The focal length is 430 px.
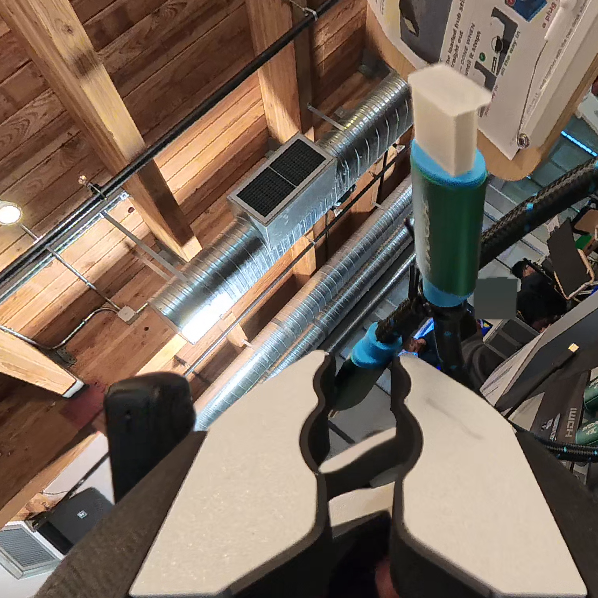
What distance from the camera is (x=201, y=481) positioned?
0.081m

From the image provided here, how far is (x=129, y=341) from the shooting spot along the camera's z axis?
136.97 inches

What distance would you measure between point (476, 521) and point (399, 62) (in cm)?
51.5

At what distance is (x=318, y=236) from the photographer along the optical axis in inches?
190.31

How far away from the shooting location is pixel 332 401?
12.6 centimetres

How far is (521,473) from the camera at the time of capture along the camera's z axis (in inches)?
2.85

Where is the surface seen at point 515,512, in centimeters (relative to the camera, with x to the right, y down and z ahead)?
(3.8, 3.7, 6.4)

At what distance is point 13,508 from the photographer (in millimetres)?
3144

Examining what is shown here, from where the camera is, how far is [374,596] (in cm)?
15.2

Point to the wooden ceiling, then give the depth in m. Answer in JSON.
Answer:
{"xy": [18, 37], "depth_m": 2.278}

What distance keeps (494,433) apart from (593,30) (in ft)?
1.039

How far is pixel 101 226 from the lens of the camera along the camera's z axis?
316.1 cm

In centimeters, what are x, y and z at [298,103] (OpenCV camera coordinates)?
(5.7, -126.9, 336.2)
